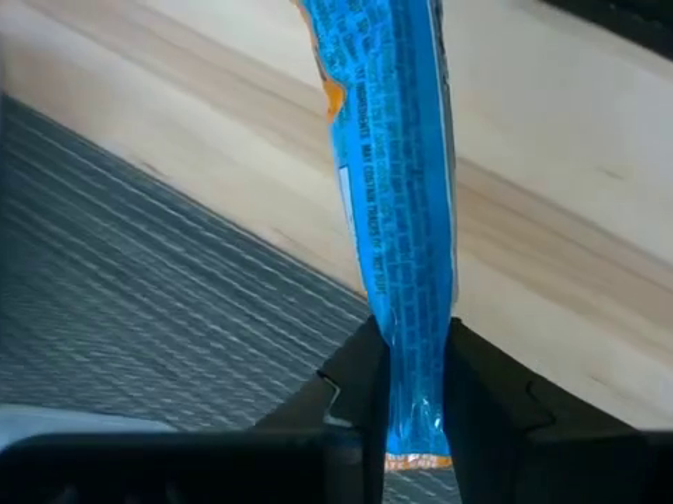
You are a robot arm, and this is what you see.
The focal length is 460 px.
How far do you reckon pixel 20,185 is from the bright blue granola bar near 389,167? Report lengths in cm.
About 20.8 cm.
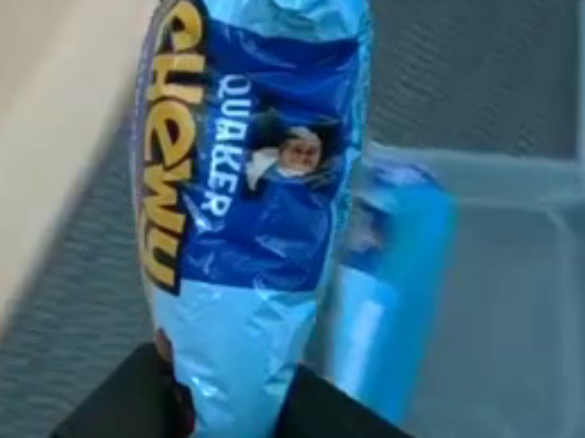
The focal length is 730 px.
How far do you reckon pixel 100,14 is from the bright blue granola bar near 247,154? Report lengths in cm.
About 24.8 cm.
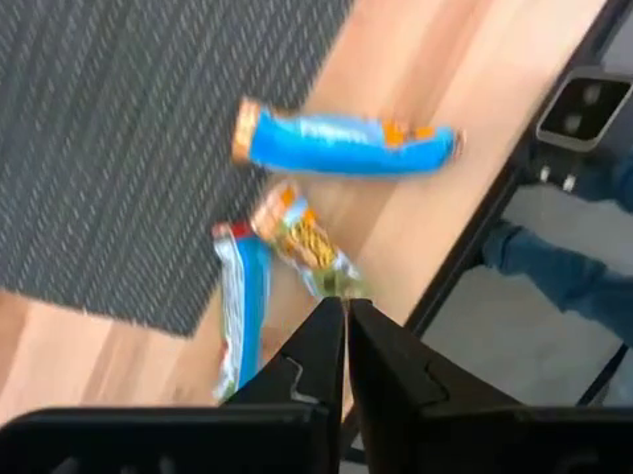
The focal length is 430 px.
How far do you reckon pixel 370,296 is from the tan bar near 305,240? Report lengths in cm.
About 7.8 cm.
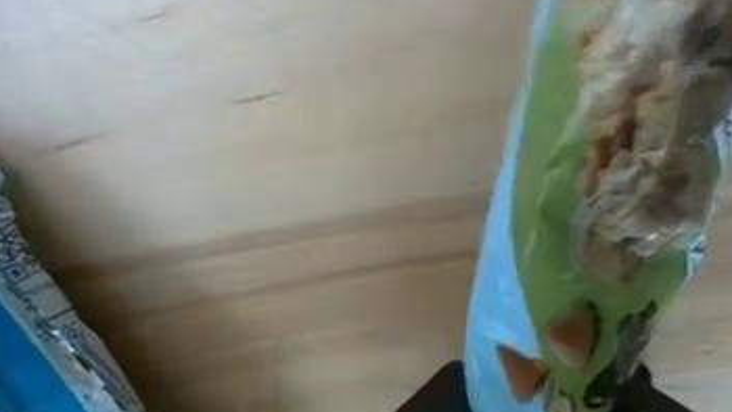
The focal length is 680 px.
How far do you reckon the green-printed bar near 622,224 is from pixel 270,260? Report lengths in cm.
About 5.6 cm.
